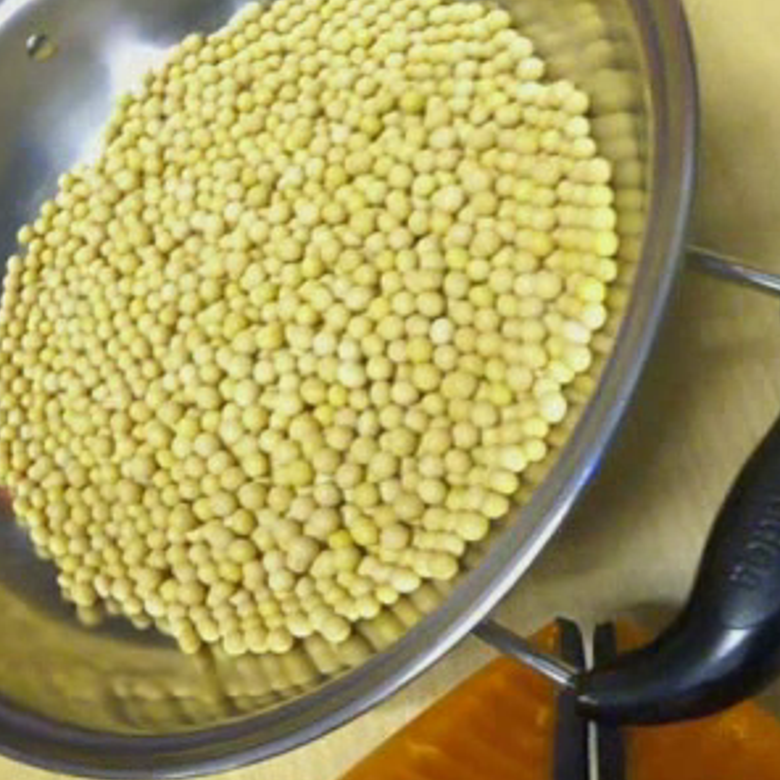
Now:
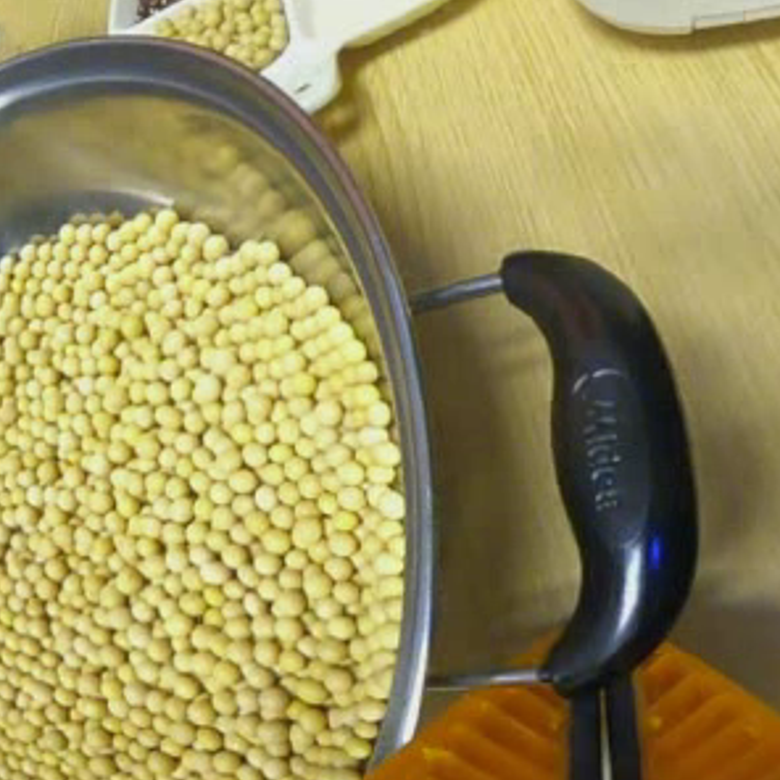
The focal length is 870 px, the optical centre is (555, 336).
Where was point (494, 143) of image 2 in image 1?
out of view
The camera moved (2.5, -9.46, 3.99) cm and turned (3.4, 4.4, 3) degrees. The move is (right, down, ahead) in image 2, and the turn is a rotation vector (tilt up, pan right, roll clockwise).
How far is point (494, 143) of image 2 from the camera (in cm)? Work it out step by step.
Same point in image 1: out of view, so can't triangulate
Depth ≈ 21.5 cm
